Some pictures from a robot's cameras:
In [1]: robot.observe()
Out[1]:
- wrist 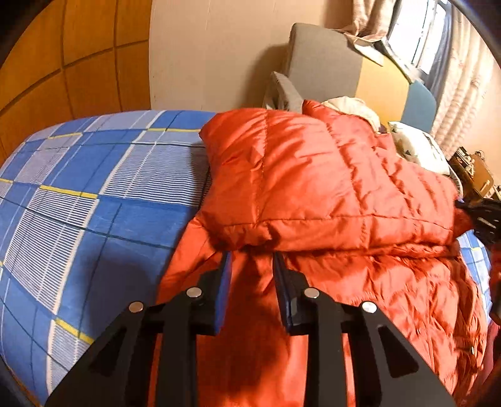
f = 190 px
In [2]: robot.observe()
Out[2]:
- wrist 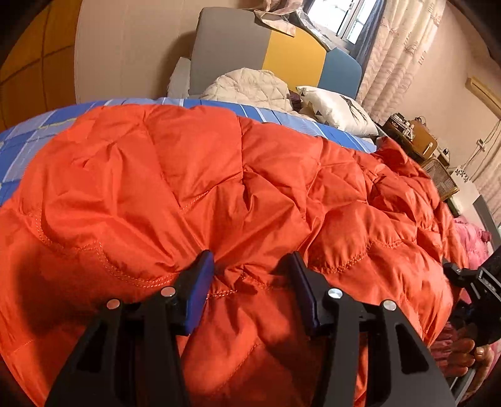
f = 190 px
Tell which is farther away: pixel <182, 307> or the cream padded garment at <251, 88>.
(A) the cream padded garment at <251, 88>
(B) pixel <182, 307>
A
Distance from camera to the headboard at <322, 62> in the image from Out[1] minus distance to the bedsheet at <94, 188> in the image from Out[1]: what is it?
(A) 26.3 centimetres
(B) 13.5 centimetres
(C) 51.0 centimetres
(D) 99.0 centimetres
C
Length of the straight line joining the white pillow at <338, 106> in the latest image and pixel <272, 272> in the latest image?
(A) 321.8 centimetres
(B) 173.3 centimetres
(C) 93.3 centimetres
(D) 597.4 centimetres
C
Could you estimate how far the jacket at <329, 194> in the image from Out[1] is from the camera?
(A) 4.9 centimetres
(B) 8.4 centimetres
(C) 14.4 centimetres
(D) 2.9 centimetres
C
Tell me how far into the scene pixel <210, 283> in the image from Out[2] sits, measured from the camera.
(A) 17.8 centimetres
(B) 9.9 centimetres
B
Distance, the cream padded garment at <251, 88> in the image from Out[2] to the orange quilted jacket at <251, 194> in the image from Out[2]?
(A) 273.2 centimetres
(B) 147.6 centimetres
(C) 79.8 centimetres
C
